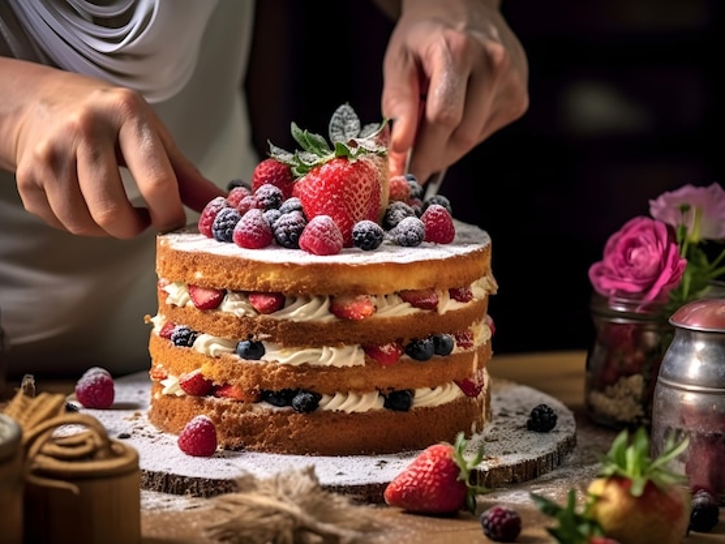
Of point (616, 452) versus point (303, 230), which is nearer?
point (616, 452)

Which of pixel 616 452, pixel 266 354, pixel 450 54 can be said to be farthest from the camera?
pixel 450 54

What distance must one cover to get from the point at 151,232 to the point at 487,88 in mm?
808

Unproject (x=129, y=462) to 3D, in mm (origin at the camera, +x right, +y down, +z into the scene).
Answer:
(-316, 258, 1824)

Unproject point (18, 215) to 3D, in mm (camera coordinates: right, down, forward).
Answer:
(-752, -123, 2945)

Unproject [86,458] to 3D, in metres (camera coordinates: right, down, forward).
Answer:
(-0.38, 0.25, 1.84)

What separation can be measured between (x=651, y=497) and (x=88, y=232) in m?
1.15

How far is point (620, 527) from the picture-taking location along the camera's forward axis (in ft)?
6.07

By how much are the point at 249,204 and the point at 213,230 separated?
0.27 feet

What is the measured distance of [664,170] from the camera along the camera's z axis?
4815mm

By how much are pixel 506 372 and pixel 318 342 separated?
0.88 meters

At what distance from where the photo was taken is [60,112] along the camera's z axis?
2.36 meters

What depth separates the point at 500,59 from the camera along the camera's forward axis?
2900 millimetres

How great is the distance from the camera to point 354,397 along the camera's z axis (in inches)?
91.5

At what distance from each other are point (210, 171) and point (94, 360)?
1.71 feet

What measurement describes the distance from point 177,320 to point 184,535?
0.56 metres

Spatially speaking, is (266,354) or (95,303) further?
(95,303)

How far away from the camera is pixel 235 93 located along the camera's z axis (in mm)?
3246

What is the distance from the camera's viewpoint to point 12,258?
298cm

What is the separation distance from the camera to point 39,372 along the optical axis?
3.02m

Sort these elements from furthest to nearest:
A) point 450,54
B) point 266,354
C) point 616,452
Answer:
point 450,54 > point 266,354 > point 616,452

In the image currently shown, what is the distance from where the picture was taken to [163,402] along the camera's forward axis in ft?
8.07

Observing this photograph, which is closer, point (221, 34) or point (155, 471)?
point (155, 471)
